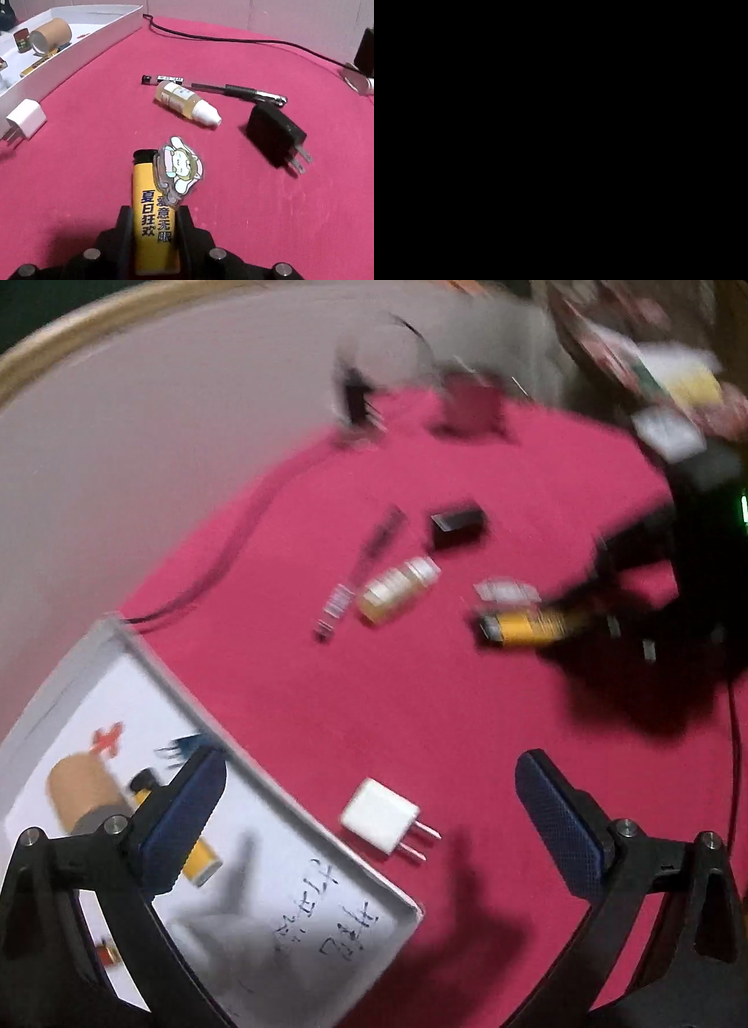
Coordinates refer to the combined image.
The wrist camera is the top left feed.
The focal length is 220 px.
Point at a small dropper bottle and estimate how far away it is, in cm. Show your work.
Pixel: (185, 100)
Edge pixels: (182, 116), (195, 93)
Apparent size = √((195 − 182)² + (116 − 93)²) = 26 px
Physical size ≈ 2.1 cm
Depth = focal length × physical size ÷ apparent size = 220 × 2.1 ÷ 26 = 17.8 cm
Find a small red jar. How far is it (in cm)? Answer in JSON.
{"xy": [22, 40], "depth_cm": 29.3}
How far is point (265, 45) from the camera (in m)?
0.275
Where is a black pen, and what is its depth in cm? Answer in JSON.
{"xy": [239, 90], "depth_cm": 18.9}
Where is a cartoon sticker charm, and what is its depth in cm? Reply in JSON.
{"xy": [179, 168], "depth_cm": 12.6}
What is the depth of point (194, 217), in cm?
12.7
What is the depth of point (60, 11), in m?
0.368
